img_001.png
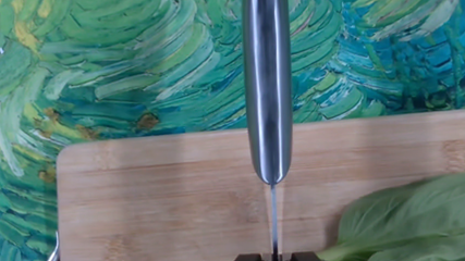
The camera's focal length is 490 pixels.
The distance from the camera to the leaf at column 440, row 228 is 259 millimetres.
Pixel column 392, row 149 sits 282 millimetres from the camera.
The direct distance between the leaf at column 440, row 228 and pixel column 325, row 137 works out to 81 millimetres.
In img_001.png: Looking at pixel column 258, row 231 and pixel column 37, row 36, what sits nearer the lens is pixel column 258, row 231.
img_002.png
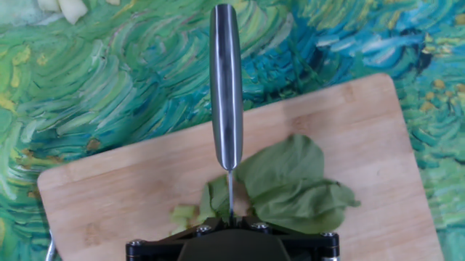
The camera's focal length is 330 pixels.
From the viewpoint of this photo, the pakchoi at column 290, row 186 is 199 millimetres away.
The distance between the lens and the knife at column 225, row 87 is 133 millimetres.
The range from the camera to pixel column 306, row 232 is 198 millimetres.
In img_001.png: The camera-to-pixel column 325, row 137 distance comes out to 287 millimetres.
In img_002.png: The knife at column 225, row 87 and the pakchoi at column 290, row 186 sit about 113 millimetres from each other.
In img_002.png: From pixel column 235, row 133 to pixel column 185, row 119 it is 108 millimetres.
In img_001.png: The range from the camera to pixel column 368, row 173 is 282 millimetres.
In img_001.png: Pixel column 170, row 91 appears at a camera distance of 316 millimetres.
